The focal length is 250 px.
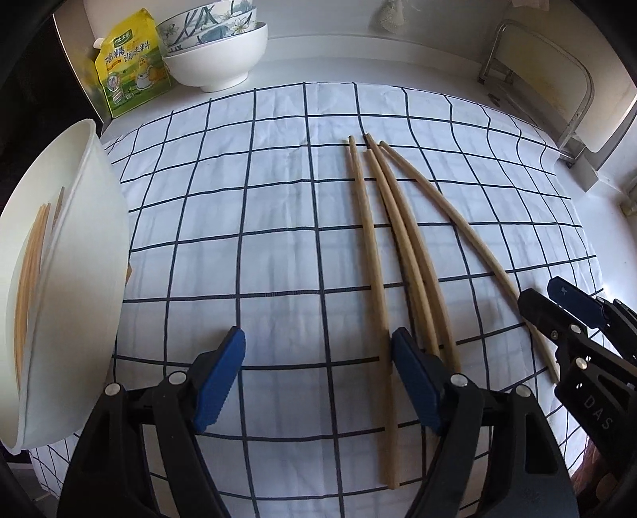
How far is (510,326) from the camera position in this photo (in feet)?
0.394

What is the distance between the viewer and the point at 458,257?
0.455 feet

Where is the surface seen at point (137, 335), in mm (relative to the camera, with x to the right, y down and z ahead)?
(-113, 43, 118)

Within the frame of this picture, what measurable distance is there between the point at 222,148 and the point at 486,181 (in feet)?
0.748

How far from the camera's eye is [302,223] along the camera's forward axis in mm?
147

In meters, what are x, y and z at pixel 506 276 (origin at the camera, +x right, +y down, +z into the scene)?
(0.129, 0.007, 0.131)

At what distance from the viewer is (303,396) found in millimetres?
109

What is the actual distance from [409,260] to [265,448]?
130 mm

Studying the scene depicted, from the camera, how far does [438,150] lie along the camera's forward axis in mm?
179

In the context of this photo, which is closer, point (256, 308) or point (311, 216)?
point (256, 308)

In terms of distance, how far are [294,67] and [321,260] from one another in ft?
0.983

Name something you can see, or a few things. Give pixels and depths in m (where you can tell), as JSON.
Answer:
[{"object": "white tub", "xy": [80, 279]}, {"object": "yellow seasoning bag", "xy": [127, 64]}, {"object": "blue-checked white cloth", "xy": [239, 223], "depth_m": 0.147}]

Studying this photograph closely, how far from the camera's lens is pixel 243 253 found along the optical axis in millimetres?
139

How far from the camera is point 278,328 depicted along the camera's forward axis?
0.122 m

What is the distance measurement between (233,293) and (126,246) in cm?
8.9

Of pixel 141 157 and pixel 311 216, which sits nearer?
pixel 311 216

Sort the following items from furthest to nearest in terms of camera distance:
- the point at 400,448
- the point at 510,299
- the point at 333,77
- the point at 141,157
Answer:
the point at 333,77 > the point at 141,157 > the point at 510,299 > the point at 400,448

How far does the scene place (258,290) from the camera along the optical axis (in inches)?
5.11
